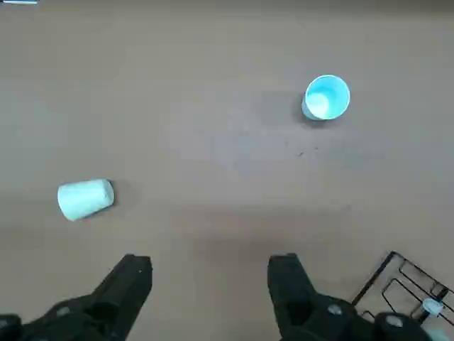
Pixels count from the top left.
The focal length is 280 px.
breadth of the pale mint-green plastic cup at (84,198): 2.6 inches
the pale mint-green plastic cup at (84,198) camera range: 20.9 inches
